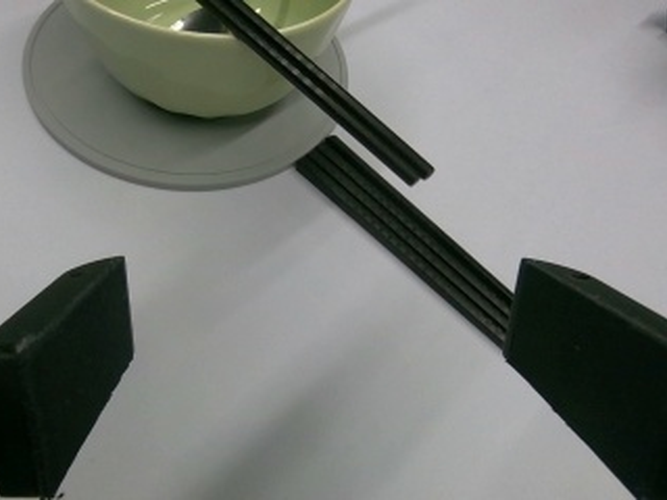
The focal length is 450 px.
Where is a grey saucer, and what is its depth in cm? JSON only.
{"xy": [163, 151], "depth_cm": 19.8}
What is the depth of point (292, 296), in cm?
17.9
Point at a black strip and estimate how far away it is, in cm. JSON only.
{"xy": [332, 167], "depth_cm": 20.7}
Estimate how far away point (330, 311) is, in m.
0.179
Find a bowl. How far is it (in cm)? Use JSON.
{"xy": [194, 71], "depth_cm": 15.7}
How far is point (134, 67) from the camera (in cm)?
16.3
